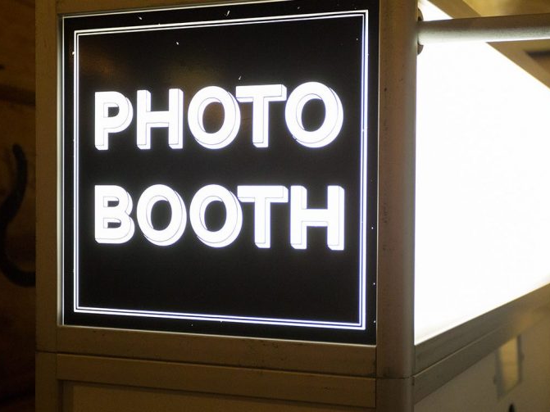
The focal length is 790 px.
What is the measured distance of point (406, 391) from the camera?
1295 millimetres

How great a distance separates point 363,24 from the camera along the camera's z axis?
1.33m

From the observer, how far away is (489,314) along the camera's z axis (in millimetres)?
1792

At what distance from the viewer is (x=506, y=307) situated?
76.1 inches

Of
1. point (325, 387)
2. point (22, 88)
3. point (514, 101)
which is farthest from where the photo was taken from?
point (22, 88)

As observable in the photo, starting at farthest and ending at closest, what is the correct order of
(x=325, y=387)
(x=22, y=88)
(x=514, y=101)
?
(x=22, y=88)
(x=514, y=101)
(x=325, y=387)

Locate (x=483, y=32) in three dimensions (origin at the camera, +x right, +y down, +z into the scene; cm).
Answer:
(37, -31, 137)

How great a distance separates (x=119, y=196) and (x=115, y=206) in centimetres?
2

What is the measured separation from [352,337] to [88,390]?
0.54 m

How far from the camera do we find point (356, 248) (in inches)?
52.3

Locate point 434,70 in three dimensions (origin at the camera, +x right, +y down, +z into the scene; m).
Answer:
(0.30, -0.26, 1.49)

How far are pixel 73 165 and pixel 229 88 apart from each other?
1.17 ft

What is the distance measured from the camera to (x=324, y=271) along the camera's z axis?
136 cm

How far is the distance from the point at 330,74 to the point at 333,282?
1.16 ft

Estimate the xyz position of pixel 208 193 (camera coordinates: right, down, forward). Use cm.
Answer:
(-12, -2, 142)

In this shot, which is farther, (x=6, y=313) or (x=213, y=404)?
(x=6, y=313)

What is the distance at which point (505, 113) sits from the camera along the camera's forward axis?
80.3 inches

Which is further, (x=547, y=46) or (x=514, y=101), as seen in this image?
(x=547, y=46)

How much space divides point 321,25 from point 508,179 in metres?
0.95

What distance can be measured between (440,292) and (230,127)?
20.6 inches

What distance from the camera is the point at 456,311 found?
1.64 m

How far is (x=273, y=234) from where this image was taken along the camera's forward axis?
1379mm

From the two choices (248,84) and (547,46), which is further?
(547,46)
